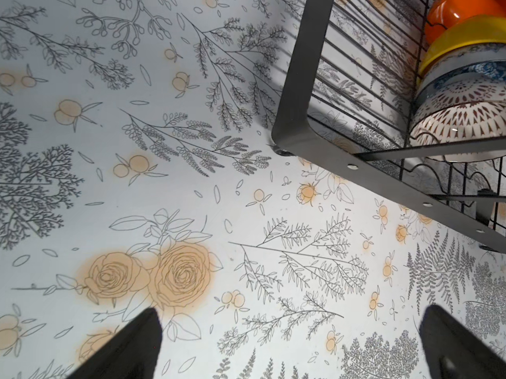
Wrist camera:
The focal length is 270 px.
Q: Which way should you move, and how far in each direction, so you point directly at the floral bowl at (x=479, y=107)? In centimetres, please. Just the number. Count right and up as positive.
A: [16.9, 2.5]
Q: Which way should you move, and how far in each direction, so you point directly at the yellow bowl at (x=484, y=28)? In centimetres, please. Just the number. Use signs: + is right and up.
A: [18.2, 8.3]
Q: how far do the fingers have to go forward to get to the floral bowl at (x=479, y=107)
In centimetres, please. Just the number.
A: 17.2
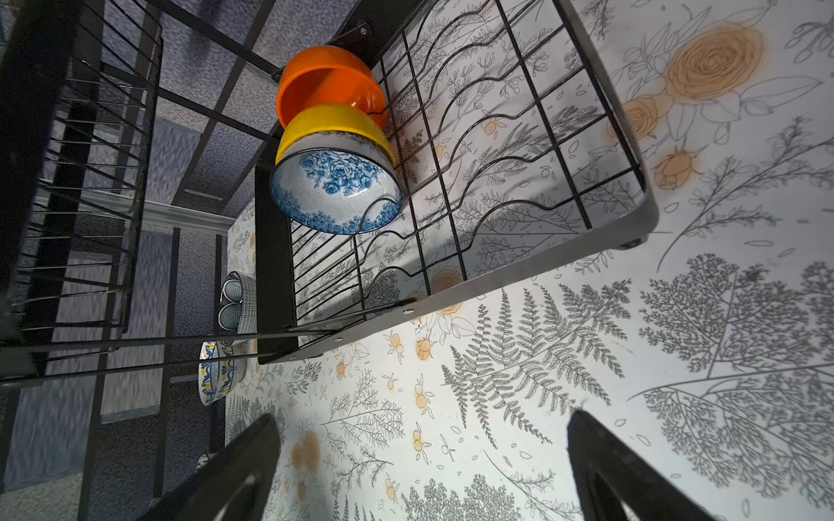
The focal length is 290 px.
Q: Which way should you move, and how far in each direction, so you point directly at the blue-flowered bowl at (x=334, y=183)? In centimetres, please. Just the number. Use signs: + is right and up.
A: [-9.7, 1.8]
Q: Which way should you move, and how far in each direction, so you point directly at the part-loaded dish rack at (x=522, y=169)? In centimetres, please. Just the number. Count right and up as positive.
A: [7.8, 4.7]
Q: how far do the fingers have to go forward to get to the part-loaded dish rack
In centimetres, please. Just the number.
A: 17.3
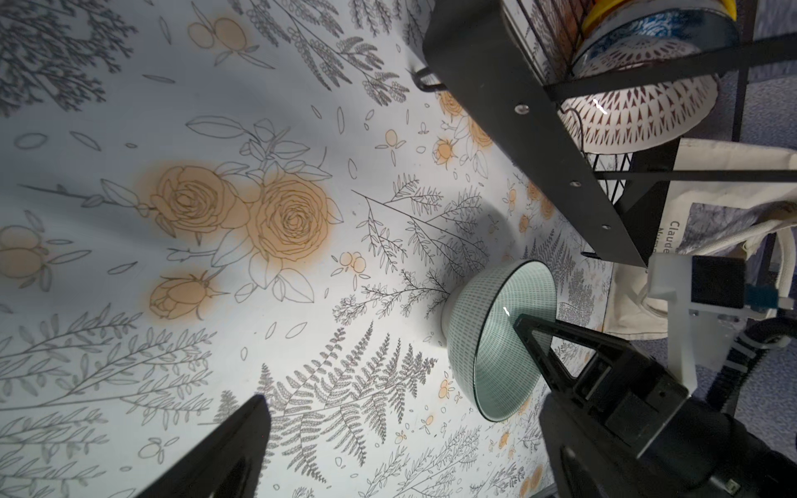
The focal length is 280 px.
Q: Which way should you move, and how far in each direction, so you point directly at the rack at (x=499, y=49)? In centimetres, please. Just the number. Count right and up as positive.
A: [4.5, 10.6]
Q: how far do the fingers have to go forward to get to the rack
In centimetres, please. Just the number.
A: 9.4
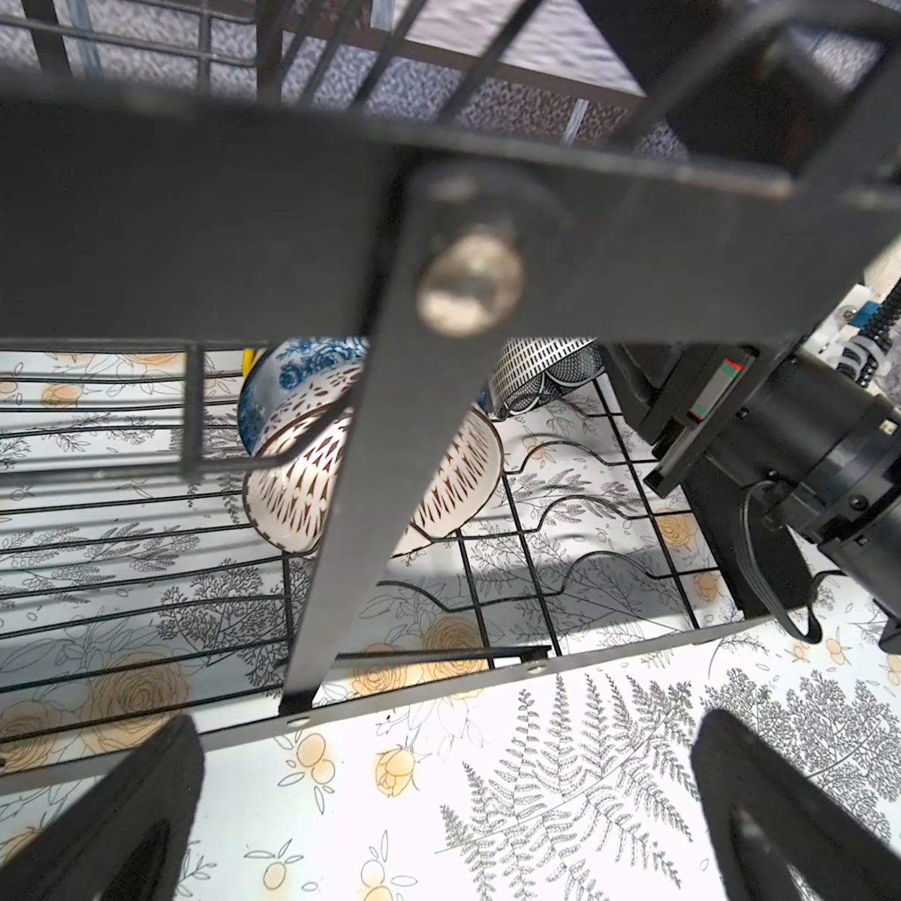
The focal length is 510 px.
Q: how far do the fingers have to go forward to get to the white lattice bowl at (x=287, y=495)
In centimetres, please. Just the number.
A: 13.3
